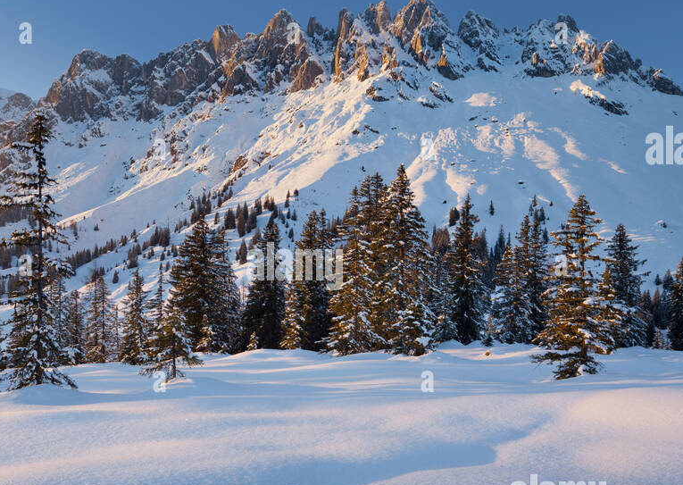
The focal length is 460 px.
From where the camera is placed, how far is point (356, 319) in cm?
3012

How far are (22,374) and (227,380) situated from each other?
6.69 m

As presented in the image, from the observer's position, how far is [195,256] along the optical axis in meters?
28.7

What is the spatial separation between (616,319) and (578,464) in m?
22.1

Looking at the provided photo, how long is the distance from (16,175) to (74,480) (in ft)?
42.7

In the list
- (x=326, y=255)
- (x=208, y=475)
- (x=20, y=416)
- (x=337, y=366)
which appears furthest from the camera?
(x=326, y=255)

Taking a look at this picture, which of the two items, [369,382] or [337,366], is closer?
[369,382]

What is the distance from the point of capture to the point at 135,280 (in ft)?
161

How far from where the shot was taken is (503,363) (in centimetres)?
2509

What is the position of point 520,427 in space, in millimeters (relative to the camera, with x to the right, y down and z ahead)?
(2849, 3004, 7360)

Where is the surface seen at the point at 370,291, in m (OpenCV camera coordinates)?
(1.78, 3.40, 30.58)

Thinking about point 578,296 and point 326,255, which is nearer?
point 578,296

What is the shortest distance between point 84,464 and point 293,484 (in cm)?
268

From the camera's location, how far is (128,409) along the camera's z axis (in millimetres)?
8233

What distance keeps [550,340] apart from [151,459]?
22.2 m

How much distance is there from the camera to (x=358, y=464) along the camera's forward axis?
550cm

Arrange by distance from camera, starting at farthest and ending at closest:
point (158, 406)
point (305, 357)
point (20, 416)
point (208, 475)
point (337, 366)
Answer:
point (305, 357) > point (337, 366) > point (158, 406) > point (20, 416) > point (208, 475)

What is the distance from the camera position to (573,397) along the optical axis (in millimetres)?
9408

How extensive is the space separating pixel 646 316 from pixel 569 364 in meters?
71.3

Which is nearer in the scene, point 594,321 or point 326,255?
point 594,321

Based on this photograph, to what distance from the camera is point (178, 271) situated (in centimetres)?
2883

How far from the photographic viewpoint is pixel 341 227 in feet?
117

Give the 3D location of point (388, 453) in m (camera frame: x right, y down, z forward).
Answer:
(0.64, 2.87, 5.98)
